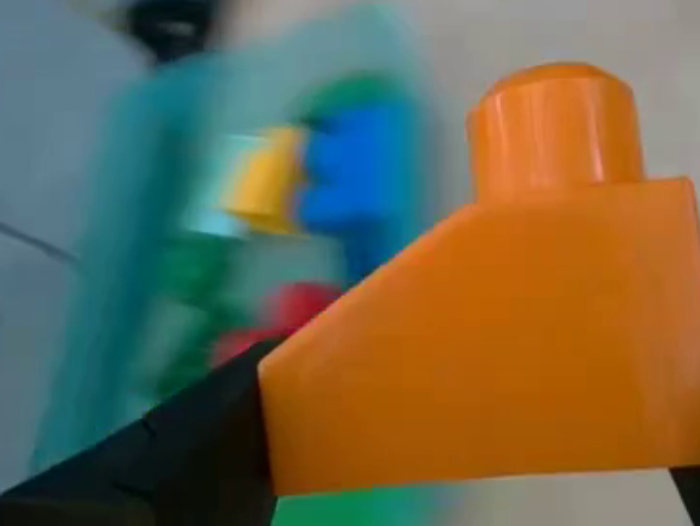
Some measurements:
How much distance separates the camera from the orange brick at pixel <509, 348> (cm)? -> Maybe 8.0 cm.
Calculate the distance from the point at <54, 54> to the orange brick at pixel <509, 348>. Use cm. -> Just about 243.1 cm.
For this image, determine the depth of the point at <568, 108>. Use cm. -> 8.3 cm from the camera.
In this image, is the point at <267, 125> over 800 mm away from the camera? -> no
